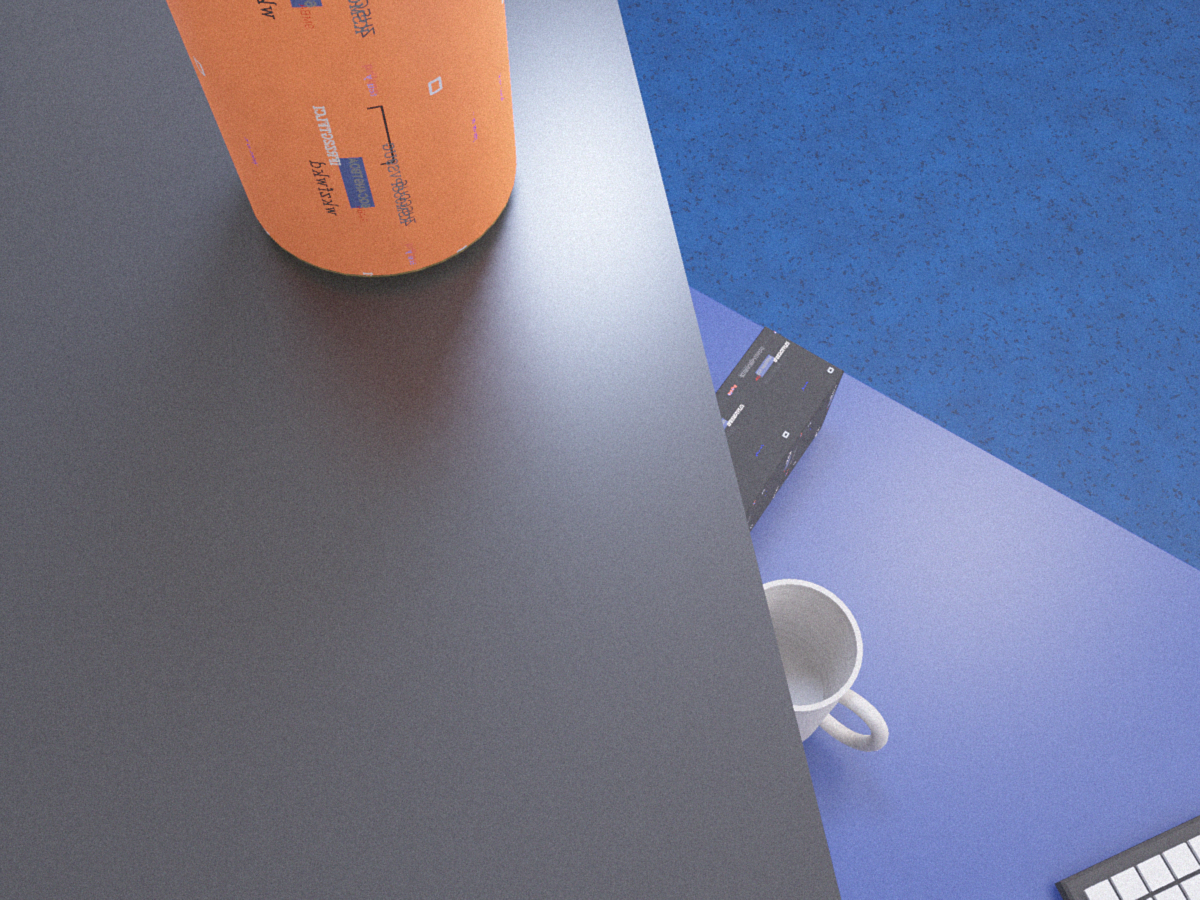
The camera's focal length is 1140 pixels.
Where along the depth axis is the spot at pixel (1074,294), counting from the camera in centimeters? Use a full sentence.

Seen from the camera, the spot at pixel (1074,294) lies at a depth of 173.6 centimeters.

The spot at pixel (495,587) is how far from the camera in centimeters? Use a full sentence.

In this image, the depth of the spot at pixel (495,587) is roughly 26.6 centimeters.

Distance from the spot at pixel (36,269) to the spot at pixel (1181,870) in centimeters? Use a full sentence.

The distance of the spot at pixel (1181,870) from the spot at pixel (36,269) is about 71.4 centimeters.

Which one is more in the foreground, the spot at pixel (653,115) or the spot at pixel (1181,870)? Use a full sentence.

Depth-wise, of the spot at pixel (653,115) and the spot at pixel (1181,870), the nearer is the spot at pixel (1181,870).

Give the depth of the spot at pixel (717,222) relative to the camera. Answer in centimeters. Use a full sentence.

The estimated depth of the spot at pixel (717,222) from the camera is 178.8 centimeters.

